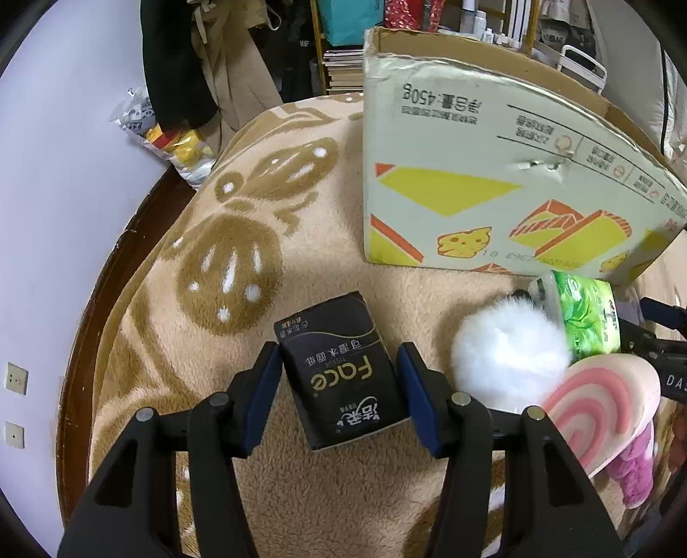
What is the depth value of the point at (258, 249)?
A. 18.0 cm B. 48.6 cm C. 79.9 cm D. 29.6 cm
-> A
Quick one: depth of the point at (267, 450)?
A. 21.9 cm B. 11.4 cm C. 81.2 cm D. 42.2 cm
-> B
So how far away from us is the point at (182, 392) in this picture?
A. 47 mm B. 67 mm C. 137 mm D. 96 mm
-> C
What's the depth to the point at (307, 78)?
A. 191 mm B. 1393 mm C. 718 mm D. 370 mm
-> C
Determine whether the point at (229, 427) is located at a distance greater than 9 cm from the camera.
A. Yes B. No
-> B
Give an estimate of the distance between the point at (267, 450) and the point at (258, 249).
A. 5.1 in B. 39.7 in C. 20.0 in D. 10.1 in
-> A
